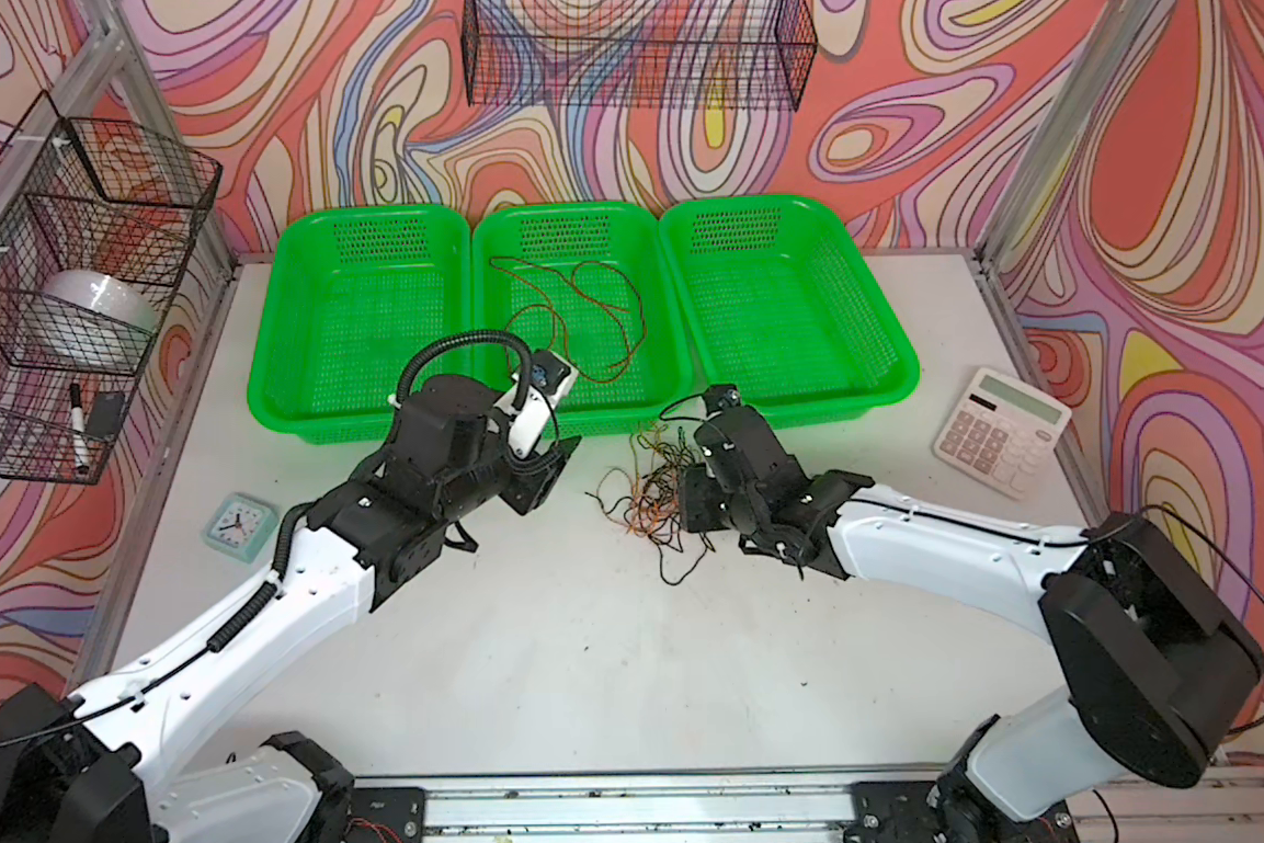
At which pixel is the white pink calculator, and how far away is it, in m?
(989, 434), 1.018 m
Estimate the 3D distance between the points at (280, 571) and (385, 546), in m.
0.073
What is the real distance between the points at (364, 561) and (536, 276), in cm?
72.0
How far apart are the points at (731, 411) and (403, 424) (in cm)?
30.9
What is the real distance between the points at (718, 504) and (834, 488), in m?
0.146
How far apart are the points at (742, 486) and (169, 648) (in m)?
0.460
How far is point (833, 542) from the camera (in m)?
0.630
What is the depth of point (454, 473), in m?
0.611
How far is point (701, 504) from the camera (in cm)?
81.6
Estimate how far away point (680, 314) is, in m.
1.037
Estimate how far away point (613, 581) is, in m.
0.919
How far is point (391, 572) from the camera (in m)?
0.570
